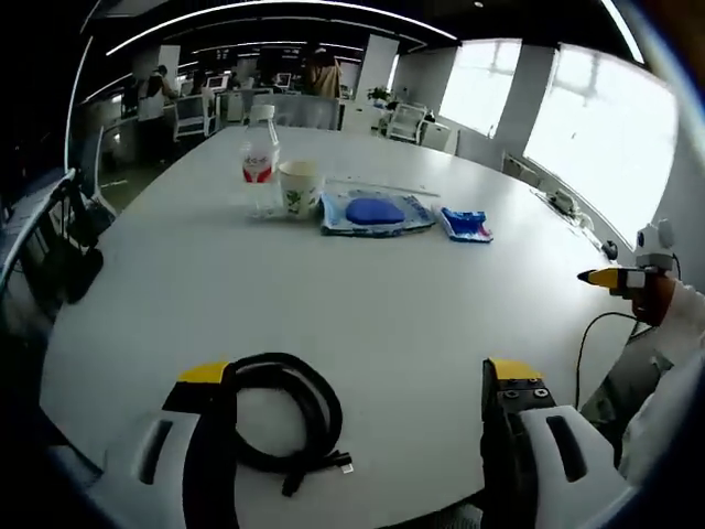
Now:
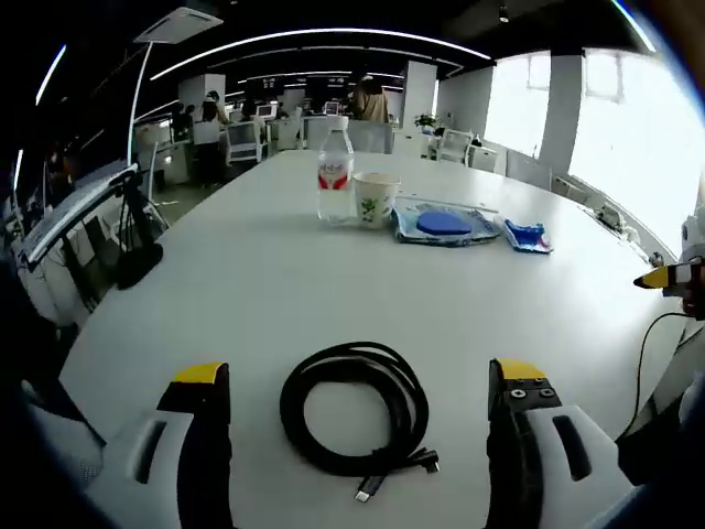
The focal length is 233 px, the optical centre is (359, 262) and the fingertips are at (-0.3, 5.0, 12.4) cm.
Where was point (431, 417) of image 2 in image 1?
[345, 420]
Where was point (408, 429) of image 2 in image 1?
[323, 432]
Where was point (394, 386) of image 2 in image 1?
[308, 392]
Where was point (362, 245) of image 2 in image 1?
[290, 238]
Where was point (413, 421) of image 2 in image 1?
[328, 425]
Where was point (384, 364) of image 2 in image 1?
[300, 370]
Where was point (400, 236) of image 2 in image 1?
[325, 228]
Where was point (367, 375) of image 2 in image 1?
[283, 381]
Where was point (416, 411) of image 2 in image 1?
[330, 415]
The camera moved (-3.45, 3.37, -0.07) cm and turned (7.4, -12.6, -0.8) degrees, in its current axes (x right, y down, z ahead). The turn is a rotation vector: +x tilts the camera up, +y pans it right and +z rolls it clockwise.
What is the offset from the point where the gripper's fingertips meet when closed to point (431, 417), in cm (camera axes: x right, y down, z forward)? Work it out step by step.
In image 1: (345, 420)
Lens distortion: large, but it mostly cancels out here
Without the rotation = (345, 420) rotated by (-7.4, 12.6, 0.8) degrees = (395, 471)
Parallax in y = 471 - 417 = 54 px
Pixels from centre = 471 - 262 = 209 px
Depth = (focal length * move down - pixels from centre * move ahead) / parallax = (233 * 3.37 - 209 * (-0.07)) / 54 = (785.21 - (-14.63)) / 54 = 799.84 / 54 = 14.8 cm
Right of the camera ≈ 5.7 cm
Down from the camera ≈ 12.2 cm
From the fingertips = (right, down, depth) - fingertips = (5.7, 12.2, 14.8) - (-0.3, 5.0, 12.4) = (6.0, 7.2, 2.4) cm
Between the fingers? no
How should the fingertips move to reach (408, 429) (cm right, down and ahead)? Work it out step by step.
In image 1: (323, 432)
Lens distortion: too large to triangulate
Depth ≈ 13.0 cm
Right of the camera ≈ 3.4 cm
Down from the camera ≈ 11.7 cm
From the fingertips = (right, down, depth) - fingertips = (3.4, 11.7, 13.0) - (-0.3, 5.0, 12.4) = (3.7, 6.7, 0.6) cm
Between the fingers? no
